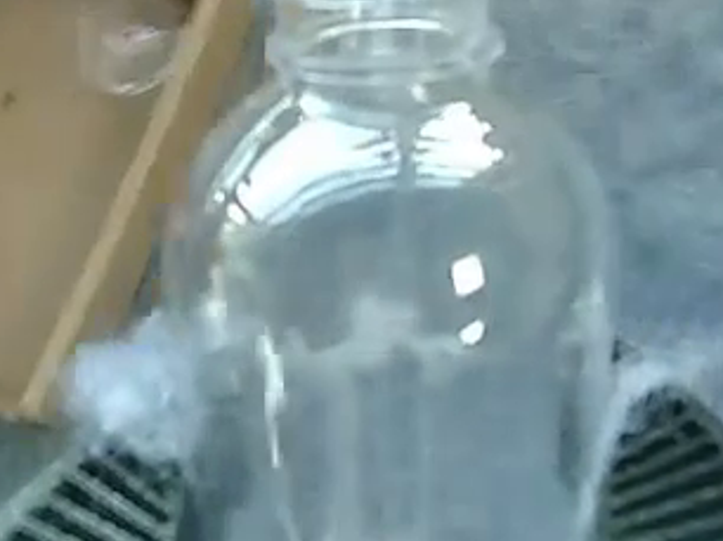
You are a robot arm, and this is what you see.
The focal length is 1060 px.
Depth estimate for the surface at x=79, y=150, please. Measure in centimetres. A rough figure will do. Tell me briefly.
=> The range from the camera to the surface at x=79, y=150 is 35 cm.
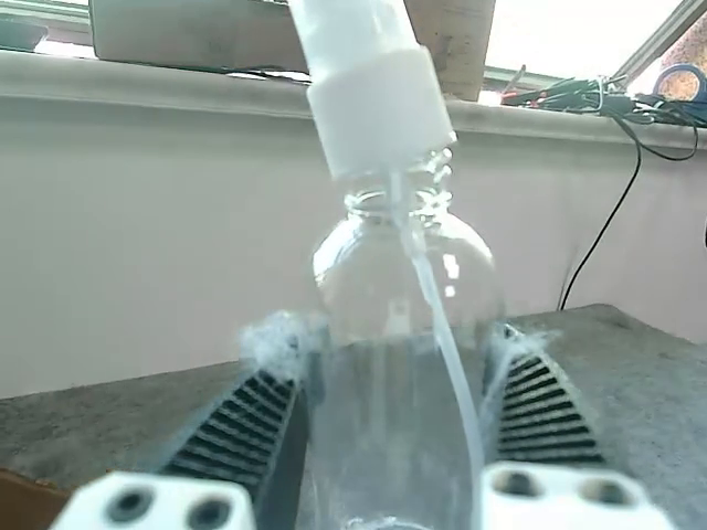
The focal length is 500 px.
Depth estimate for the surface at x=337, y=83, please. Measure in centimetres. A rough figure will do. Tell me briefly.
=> The range from the camera to the surface at x=337, y=83 is 10 cm.
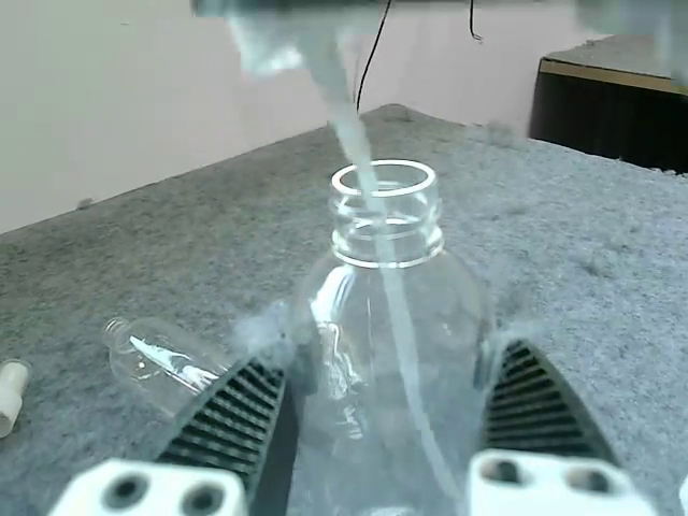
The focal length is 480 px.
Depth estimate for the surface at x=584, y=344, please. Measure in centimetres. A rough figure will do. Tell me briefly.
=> The range from the camera to the surface at x=584, y=344 is 31 cm.
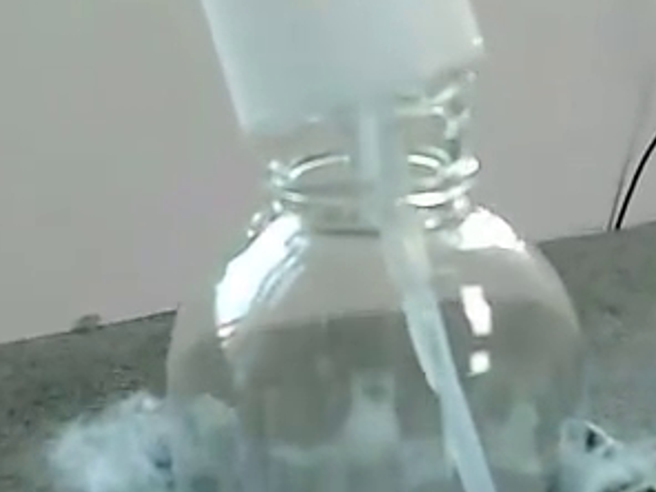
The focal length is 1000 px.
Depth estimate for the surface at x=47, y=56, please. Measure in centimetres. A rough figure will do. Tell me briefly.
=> The range from the camera to the surface at x=47, y=56 is 46 cm.
